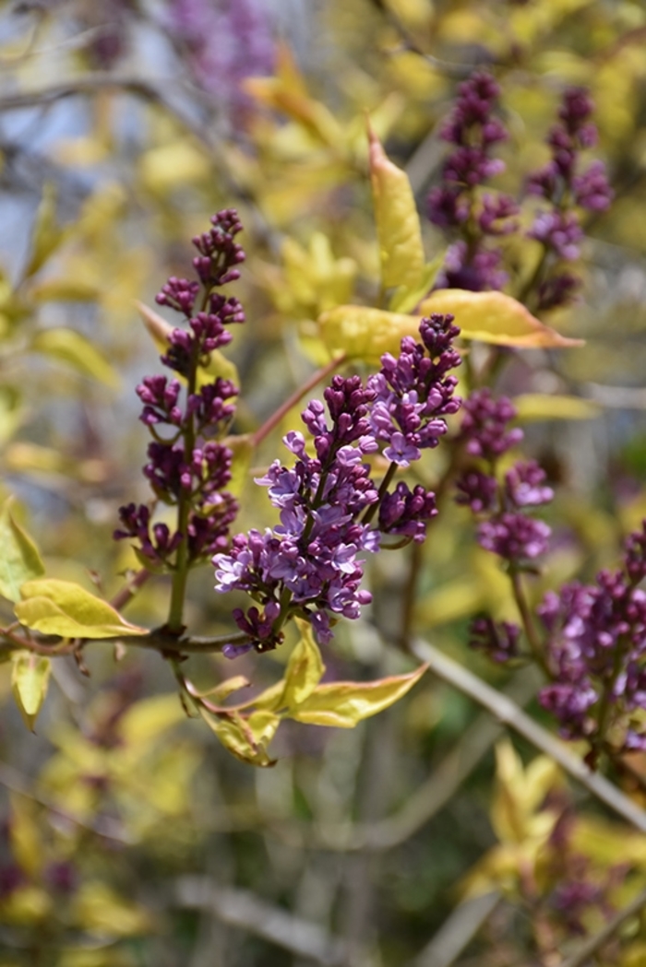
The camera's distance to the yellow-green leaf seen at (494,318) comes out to 391 mm.
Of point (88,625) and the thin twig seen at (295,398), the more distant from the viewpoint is the thin twig seen at (295,398).
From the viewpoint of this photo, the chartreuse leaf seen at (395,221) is 407 mm away.
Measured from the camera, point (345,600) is 331 mm away.
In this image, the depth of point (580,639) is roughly 418 mm.
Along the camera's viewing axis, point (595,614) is 408 mm out.
